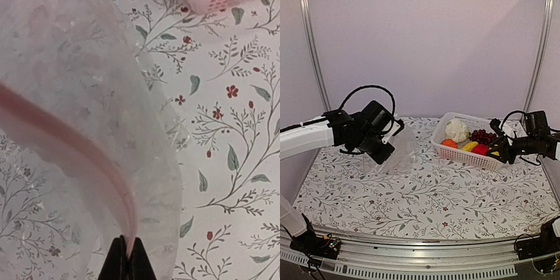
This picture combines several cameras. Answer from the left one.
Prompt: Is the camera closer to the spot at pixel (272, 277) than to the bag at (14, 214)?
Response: yes

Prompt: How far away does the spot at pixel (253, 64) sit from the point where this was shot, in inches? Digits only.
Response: 10.5

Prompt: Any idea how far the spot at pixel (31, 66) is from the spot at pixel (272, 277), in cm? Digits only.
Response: 47.4

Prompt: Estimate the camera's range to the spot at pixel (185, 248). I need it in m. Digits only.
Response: 0.261

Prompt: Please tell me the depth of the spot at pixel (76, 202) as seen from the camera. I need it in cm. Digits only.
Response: 29.5

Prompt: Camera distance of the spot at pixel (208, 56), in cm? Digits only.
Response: 28.0

